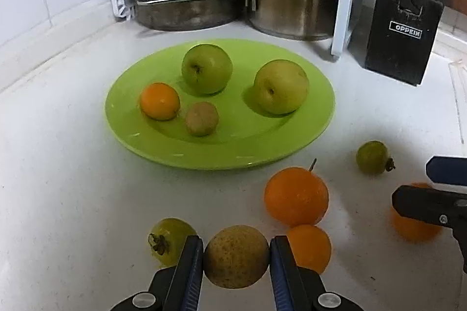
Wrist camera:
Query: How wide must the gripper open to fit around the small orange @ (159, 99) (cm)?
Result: 3.7 cm.
